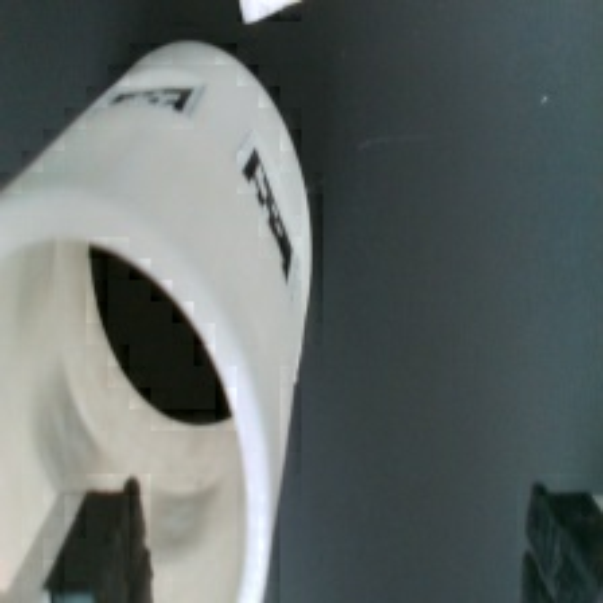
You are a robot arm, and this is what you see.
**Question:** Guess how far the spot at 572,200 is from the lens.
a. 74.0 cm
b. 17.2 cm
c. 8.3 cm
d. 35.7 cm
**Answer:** b.

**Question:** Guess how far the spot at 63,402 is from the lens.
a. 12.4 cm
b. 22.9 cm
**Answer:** a.

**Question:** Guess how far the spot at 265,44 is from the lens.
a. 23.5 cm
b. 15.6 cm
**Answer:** b.

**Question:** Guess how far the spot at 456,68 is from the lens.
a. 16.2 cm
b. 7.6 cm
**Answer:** a.

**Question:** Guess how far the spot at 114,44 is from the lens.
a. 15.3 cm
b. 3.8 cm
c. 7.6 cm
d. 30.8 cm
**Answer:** a.

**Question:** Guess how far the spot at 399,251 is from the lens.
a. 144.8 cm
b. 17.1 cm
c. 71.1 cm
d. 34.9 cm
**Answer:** b.

